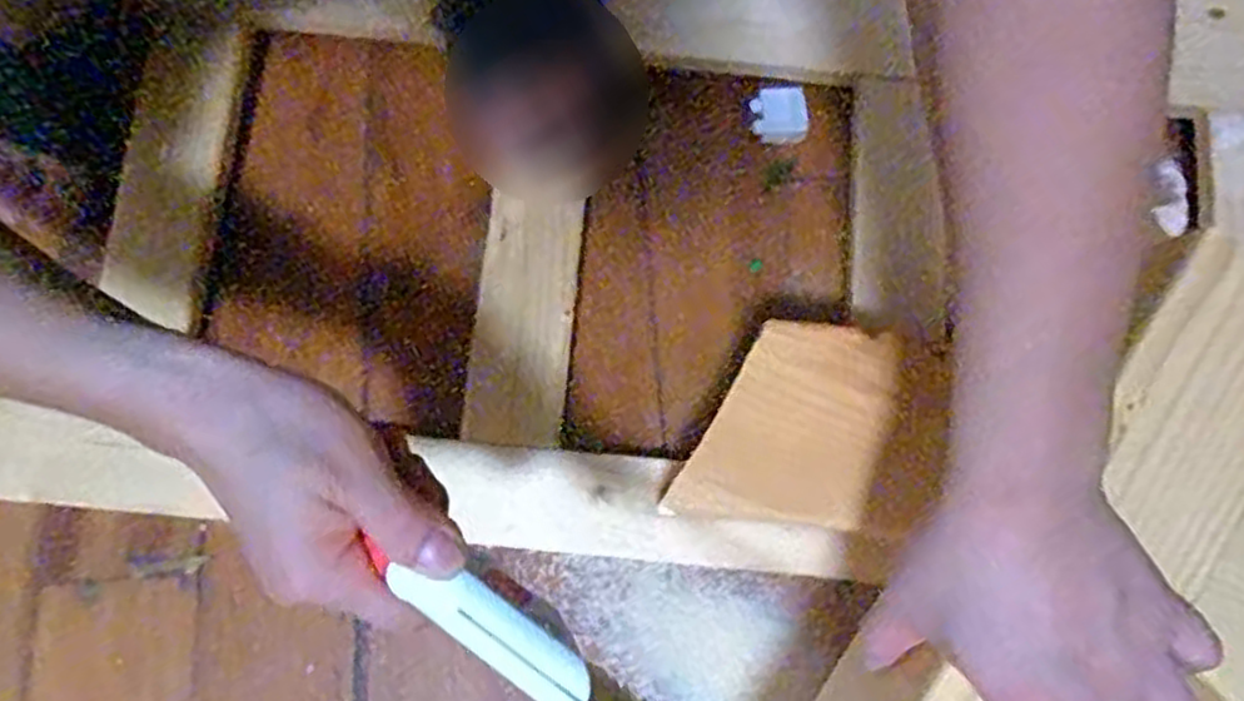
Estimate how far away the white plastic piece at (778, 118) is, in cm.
61.0
